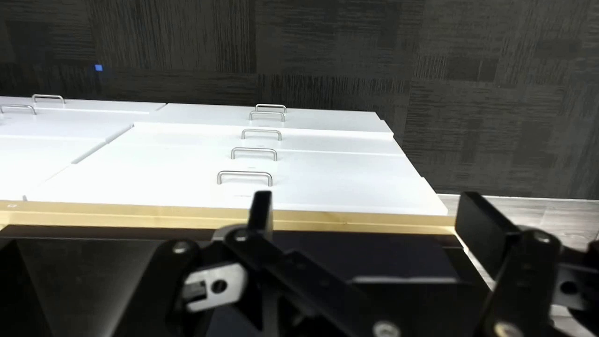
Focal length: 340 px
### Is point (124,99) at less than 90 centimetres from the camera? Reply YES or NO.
NO

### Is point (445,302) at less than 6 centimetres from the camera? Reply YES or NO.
NO

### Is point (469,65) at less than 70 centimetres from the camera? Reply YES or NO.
NO

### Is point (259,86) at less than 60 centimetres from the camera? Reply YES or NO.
NO

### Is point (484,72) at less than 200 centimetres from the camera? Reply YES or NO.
YES

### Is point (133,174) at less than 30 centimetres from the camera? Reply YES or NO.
NO

